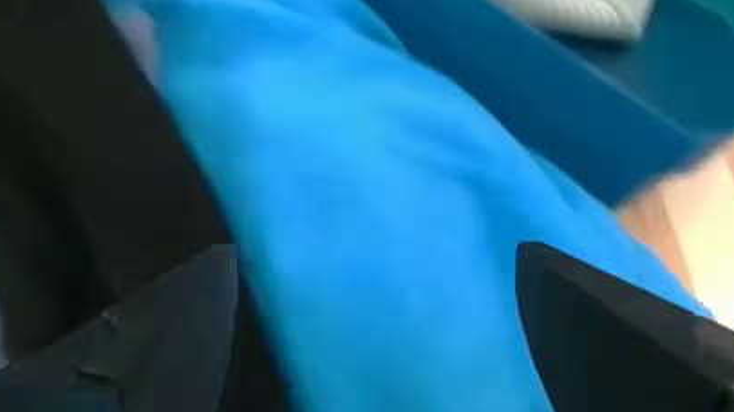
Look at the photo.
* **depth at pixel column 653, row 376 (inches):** 2.9
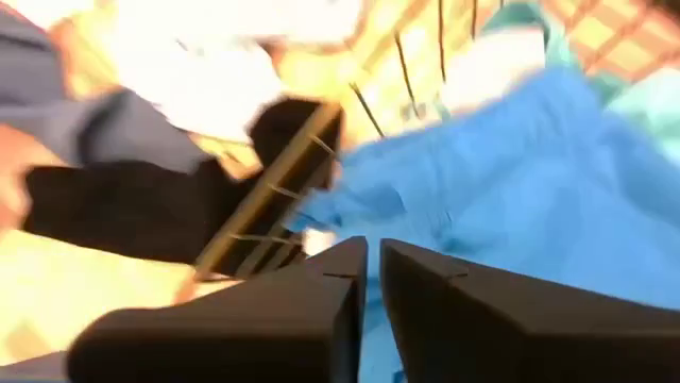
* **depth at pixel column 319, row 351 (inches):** 1.3
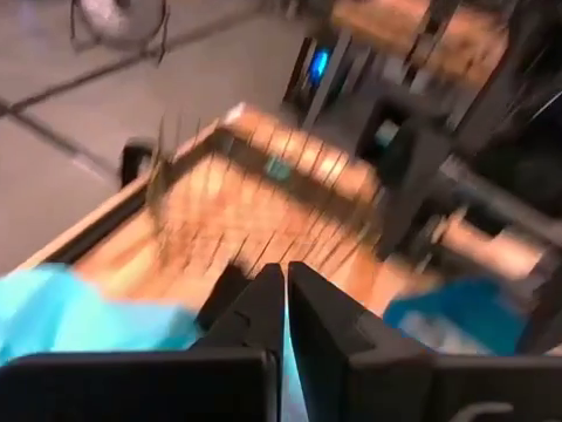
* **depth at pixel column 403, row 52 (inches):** 62.5
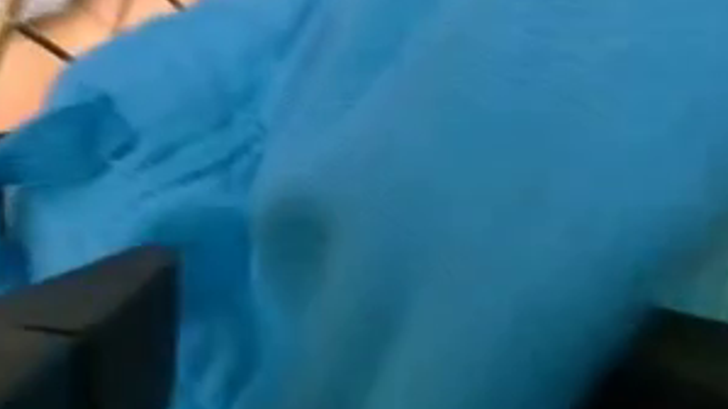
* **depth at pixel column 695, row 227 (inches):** 3.1
